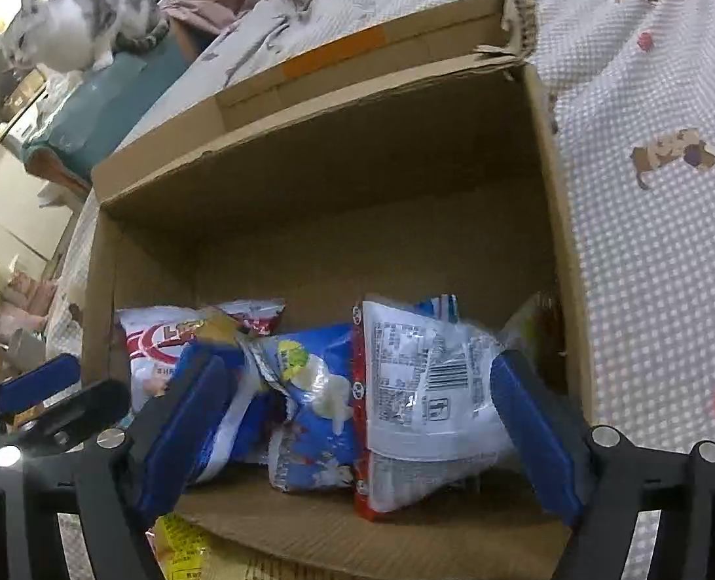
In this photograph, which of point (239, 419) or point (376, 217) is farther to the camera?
point (376, 217)

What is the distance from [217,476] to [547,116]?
0.843ft

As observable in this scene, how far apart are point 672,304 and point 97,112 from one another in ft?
2.24

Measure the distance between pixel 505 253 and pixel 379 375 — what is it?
10.5 centimetres

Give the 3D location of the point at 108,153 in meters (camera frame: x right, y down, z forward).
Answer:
(-0.363, -0.188, 0.479)

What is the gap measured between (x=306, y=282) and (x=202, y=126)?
0.659ft

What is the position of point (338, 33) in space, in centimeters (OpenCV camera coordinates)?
(-2.9, -38.7, 52.2)

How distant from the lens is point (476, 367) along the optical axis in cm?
15.6

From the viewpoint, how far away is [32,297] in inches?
67.73

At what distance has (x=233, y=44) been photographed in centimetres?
62.3

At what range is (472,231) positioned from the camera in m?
0.22

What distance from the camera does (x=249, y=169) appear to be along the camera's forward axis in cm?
20.1

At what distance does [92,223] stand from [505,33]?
517 mm

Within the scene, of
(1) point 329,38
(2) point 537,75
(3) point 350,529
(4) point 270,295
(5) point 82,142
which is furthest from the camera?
(1) point 329,38

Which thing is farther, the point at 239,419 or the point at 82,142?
the point at 82,142

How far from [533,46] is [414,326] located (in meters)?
0.12

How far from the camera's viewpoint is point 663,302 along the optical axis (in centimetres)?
17.9

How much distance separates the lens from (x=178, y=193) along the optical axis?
0.22 meters

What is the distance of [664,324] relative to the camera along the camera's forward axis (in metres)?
0.17

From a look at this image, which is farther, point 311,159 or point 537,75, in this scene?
point 311,159

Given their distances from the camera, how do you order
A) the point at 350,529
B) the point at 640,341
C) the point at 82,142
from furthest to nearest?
the point at 82,142
the point at 640,341
the point at 350,529

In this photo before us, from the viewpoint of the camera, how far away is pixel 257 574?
0.15m

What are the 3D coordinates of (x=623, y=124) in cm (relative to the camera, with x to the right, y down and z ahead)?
(20.0, -11.8, 23.5)
